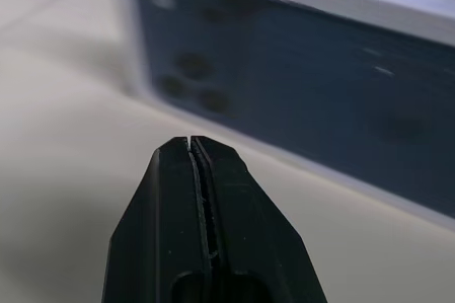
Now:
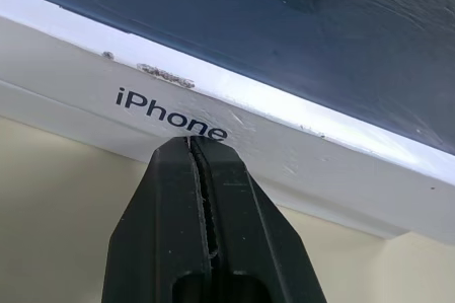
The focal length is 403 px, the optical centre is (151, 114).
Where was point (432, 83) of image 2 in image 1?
out of view
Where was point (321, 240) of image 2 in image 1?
out of view
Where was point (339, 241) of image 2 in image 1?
out of view
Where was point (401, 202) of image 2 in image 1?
out of view
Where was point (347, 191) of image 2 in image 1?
out of view
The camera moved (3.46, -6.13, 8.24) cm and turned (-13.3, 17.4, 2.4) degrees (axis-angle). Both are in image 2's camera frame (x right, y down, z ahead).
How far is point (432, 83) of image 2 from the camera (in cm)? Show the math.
Same point in image 1: out of view, so can't triangulate
Depth ≈ 10.4 cm
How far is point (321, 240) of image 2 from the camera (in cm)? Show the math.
Same point in image 1: out of view, so can't triangulate
Depth ≈ 12.2 cm
